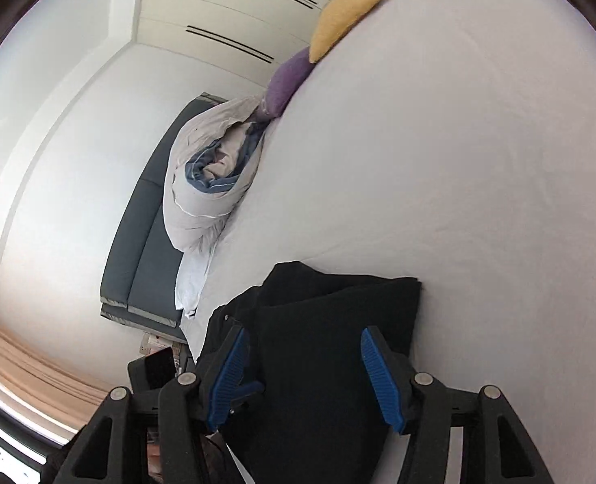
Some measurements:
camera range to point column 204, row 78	2061 millimetres
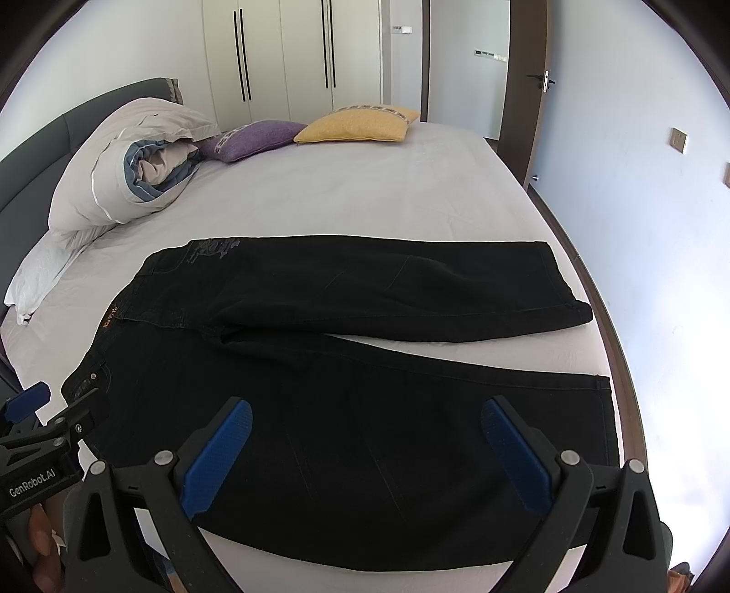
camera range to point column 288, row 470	193 millimetres
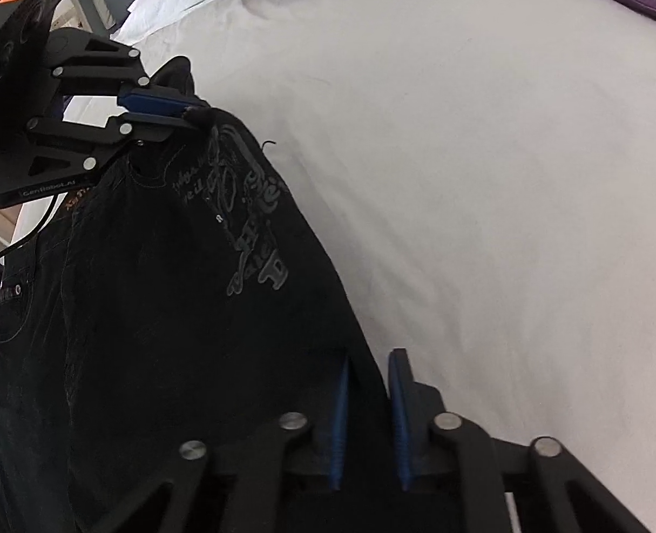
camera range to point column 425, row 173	174 millimetres
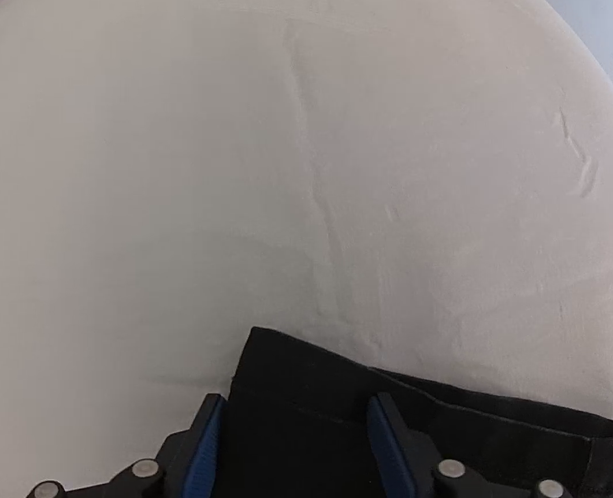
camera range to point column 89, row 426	107 millimetres
